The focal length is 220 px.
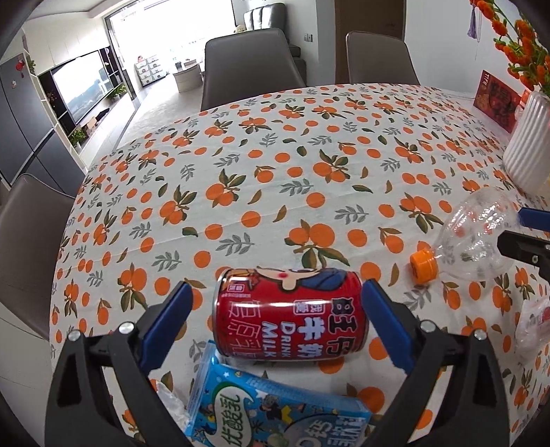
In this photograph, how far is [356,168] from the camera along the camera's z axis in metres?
0.254

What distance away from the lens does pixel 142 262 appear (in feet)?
0.687

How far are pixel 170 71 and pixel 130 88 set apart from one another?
3.980 feet

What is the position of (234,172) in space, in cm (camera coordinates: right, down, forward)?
(-5.3, -6.7, 27.3)

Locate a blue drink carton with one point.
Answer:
(276, 413)

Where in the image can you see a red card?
(498, 100)

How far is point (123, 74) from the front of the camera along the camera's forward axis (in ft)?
9.384

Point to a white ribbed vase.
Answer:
(531, 143)

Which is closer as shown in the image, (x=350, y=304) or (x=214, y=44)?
(x=350, y=304)

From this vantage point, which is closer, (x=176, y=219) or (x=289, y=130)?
(x=176, y=219)

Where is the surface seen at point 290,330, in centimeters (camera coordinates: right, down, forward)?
(0.8, 5.8, 10.7)

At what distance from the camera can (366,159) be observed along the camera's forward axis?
0.263 meters

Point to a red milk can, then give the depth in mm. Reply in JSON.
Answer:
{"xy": [290, 317], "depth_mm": 109}

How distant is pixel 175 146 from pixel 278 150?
19.4 cm

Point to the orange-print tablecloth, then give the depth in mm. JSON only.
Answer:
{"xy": [276, 171], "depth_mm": 264}

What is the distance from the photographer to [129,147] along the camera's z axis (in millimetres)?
377

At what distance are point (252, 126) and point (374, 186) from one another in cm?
22.1

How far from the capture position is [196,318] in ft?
0.560

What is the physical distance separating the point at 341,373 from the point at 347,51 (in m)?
0.983

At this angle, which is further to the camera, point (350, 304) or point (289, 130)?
point (289, 130)

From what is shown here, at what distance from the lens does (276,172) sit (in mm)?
264

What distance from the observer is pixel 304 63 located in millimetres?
1825
